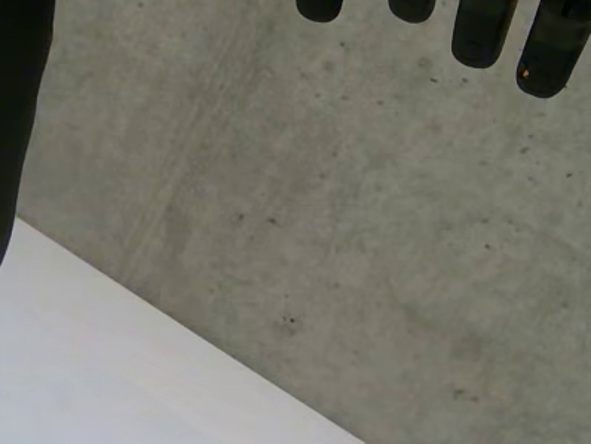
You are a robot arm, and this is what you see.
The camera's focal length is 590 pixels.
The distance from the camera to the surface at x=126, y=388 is 52 cm.
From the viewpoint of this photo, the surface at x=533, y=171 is 61 cm away.
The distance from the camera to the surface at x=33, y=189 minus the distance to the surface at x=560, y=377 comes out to 16 cm.
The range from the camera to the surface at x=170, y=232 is 72 cm.
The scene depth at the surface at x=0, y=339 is 49 cm.
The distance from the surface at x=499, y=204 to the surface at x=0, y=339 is 50 cm.
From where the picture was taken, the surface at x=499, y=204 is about 62 cm away.
